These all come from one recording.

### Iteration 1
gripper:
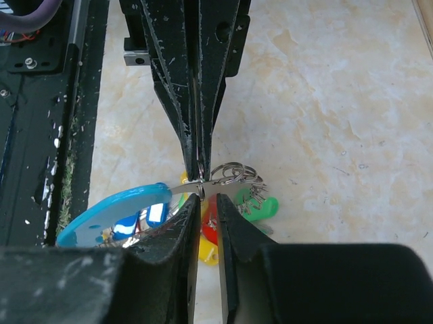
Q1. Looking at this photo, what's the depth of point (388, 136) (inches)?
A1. about 12.0 inches


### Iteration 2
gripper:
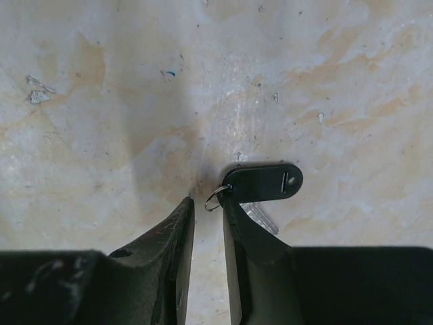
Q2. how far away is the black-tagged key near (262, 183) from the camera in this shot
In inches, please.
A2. about 5.9 inches

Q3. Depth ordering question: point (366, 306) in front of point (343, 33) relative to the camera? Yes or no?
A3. yes

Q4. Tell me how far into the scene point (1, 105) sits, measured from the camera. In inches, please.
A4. about 4.5 inches


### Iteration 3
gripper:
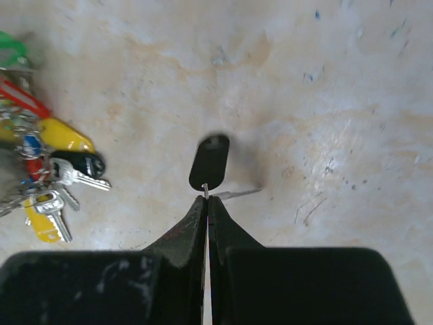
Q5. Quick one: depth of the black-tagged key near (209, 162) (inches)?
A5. about 6.9 inches

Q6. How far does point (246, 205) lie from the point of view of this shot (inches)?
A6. about 7.7 inches

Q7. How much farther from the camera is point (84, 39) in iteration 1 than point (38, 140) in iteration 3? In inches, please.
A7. 6.6 inches

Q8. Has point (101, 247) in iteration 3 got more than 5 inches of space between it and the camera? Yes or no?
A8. yes

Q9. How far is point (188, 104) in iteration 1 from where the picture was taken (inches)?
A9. about 5.4 inches

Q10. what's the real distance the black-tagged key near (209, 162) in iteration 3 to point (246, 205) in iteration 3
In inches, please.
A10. about 1.8 inches

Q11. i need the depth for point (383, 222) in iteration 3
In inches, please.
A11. about 7.0 inches

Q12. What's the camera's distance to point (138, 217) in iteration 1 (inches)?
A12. about 11.3 inches

